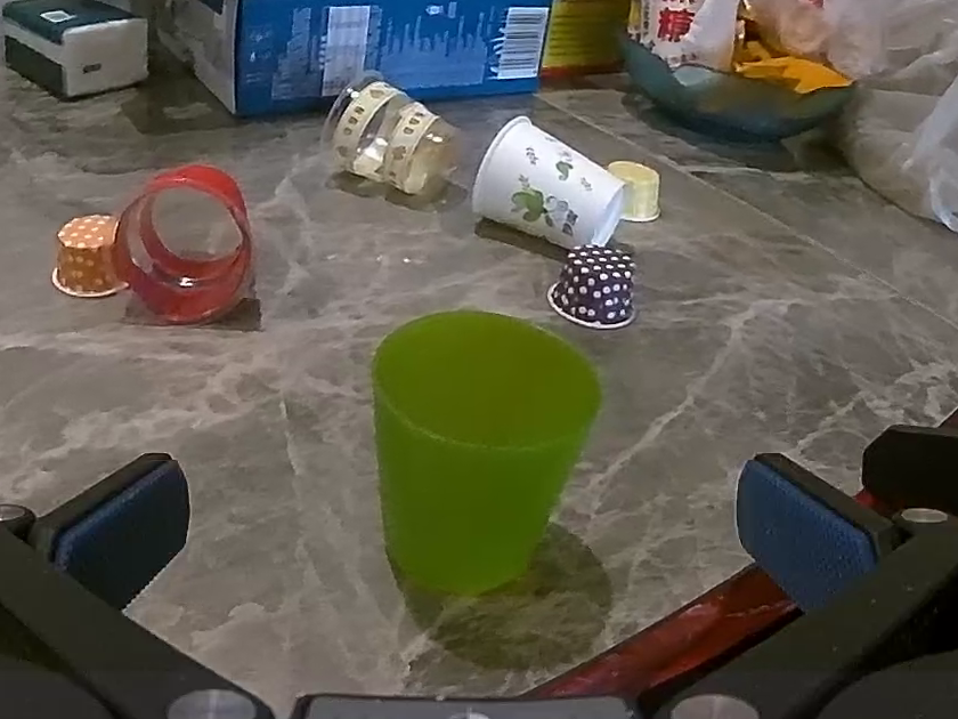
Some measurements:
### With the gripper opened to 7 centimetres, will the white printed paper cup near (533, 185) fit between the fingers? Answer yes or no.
Yes

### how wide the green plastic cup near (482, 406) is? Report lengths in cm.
It's about 6.3 centimetres across.

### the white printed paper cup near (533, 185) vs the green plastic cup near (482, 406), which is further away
Farther: the white printed paper cup

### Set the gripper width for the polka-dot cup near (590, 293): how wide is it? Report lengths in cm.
The polka-dot cup near (590, 293): about 4.4 centimetres.

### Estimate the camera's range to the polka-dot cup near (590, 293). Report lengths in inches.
17.6 inches, roughly.

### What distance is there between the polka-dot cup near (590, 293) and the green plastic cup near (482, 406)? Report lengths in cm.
Estimated: 16.9 centimetres.

